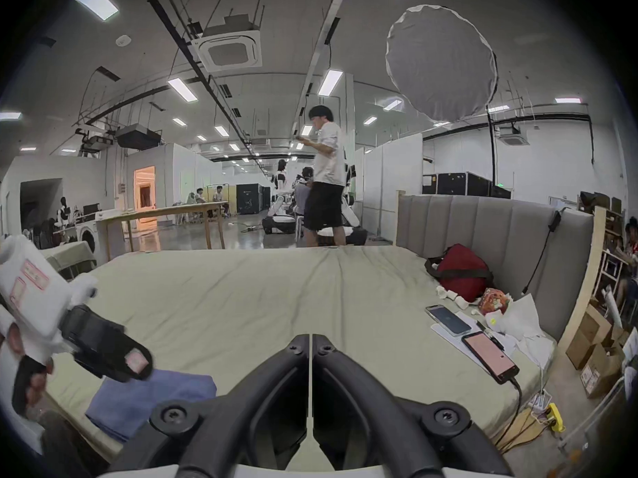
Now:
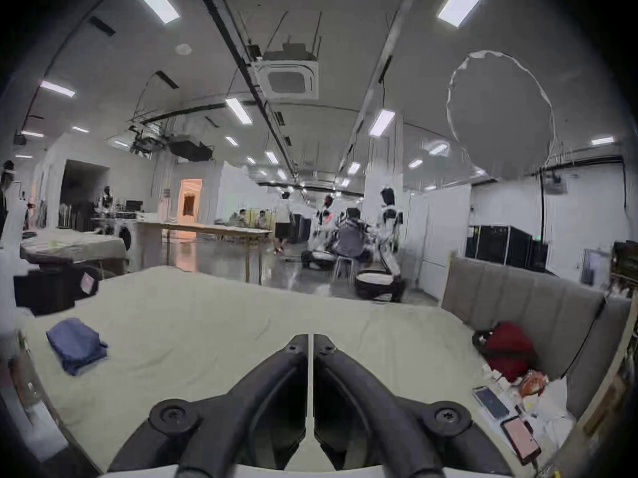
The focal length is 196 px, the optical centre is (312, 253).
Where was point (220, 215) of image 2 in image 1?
[177, 199]
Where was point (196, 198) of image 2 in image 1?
[151, 187]
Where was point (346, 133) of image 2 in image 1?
[295, 97]
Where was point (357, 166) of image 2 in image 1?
[309, 128]
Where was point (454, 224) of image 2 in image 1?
[408, 173]
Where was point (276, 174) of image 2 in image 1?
[228, 148]
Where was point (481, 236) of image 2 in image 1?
[439, 184]
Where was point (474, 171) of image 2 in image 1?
[432, 124]
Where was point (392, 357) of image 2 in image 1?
[340, 286]
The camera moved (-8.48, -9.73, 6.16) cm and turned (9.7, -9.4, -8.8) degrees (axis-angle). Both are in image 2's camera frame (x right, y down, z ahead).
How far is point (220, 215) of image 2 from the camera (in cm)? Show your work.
Match in image 1: (177, 199)
Lens distortion: too large to triangulate
Depth: about 659.6 cm
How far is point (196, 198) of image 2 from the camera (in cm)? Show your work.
Match in image 1: (151, 187)
Lens distortion: too large to triangulate
Depth: about 643.0 cm
